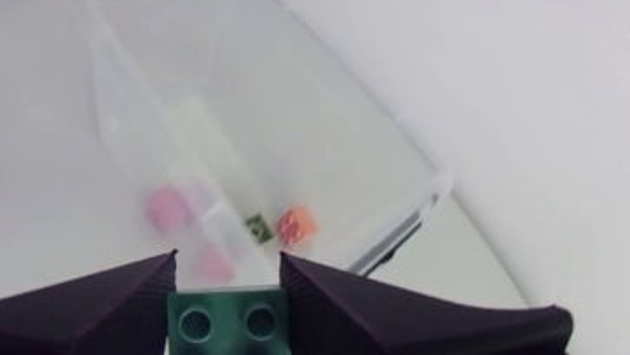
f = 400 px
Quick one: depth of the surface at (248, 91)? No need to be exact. 43 centimeters
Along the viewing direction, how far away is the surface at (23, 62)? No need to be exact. 35 centimeters
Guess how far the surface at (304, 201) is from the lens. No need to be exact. 43 centimeters
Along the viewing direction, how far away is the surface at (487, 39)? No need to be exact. 46 centimeters
